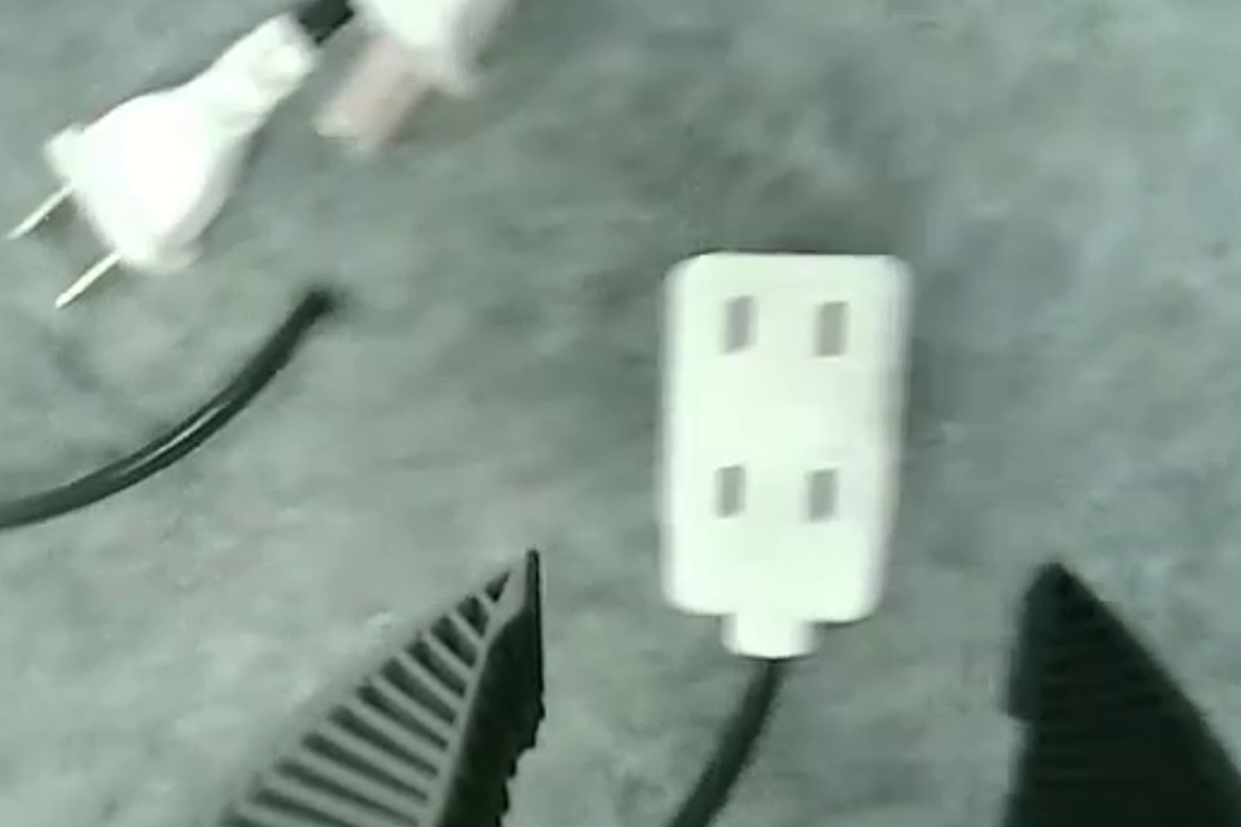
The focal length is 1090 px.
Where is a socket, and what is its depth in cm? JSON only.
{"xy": [785, 433], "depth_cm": 14.5}
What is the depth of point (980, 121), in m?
0.143
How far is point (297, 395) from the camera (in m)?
0.152
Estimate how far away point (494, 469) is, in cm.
15.1
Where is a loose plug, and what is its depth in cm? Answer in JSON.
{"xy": [147, 183], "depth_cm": 14.4}
